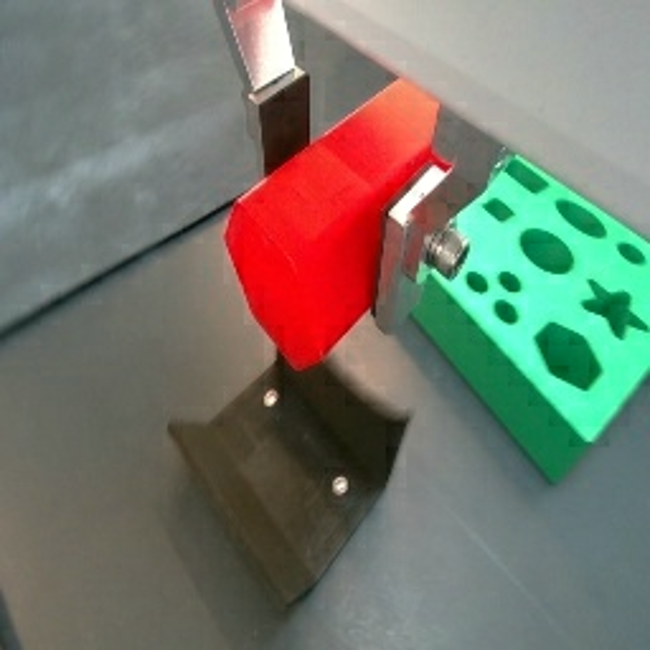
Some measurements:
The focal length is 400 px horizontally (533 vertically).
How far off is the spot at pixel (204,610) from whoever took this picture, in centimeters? 24.4 centimeters
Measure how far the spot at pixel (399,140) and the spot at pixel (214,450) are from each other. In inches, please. 8.3 inches
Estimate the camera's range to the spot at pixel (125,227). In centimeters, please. 38.8 centimeters
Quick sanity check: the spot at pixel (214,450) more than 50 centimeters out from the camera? no
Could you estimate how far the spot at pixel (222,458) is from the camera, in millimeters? 281 millimeters
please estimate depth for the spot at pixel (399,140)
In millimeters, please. 134 millimeters
